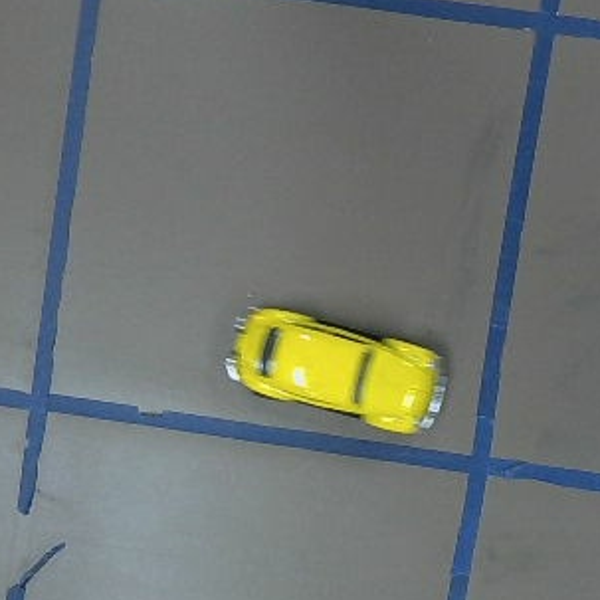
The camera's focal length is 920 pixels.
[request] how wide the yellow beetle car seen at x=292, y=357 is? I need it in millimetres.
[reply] 43 millimeters.
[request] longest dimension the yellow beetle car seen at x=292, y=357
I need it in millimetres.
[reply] 115 millimeters.
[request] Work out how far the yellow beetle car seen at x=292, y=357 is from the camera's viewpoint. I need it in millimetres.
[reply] 477 millimeters.
